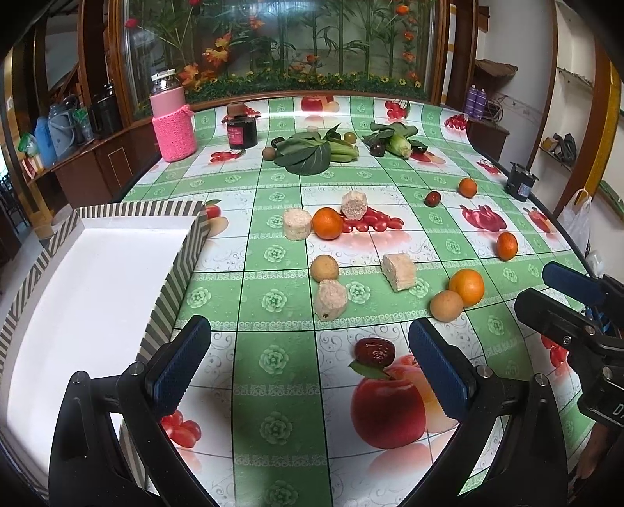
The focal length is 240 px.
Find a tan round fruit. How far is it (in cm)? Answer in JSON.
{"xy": [323, 268], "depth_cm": 19.3}
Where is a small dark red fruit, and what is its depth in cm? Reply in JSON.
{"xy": [378, 353], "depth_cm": 14.2}
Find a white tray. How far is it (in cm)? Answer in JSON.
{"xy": [122, 302], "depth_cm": 17.3}
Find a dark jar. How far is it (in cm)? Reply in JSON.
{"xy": [241, 125], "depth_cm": 38.4}
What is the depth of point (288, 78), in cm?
101.8
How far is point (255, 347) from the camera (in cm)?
16.1
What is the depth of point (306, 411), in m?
0.13
